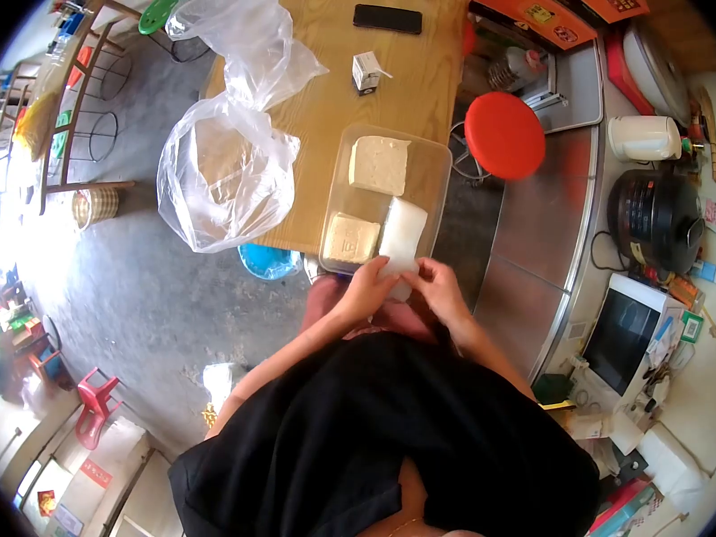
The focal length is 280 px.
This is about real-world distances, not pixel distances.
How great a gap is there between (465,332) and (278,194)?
365 millimetres

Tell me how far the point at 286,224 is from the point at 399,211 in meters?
0.251

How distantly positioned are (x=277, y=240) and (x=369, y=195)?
0.755ft

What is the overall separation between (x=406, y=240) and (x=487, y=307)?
2.804 feet

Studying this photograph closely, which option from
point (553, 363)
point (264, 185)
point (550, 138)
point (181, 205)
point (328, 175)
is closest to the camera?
point (181, 205)

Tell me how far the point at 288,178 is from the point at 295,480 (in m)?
0.386

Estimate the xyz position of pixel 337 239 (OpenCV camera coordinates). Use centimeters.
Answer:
(-4.1, -5.8, 54.9)

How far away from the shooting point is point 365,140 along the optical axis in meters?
0.467

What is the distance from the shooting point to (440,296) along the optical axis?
16.46 inches

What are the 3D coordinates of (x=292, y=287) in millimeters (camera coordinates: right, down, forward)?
(-336, 97, 1395)

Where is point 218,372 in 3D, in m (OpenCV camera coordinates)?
(-0.809, 0.597, 1.367)

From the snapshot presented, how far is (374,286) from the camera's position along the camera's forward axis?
0.419m

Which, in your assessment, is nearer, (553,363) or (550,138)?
(553,363)

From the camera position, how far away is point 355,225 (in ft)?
1.790

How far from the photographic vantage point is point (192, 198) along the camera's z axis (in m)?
0.461

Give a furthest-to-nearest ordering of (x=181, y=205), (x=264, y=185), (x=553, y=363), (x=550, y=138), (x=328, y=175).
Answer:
1. (x=550, y=138)
2. (x=553, y=363)
3. (x=328, y=175)
4. (x=264, y=185)
5. (x=181, y=205)

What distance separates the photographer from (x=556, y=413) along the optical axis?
1.834 ft

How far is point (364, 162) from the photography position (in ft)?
1.588

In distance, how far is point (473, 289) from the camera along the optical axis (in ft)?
4.792

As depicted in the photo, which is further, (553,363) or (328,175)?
(553,363)

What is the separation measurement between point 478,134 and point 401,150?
465mm

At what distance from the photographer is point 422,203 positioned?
1.883ft
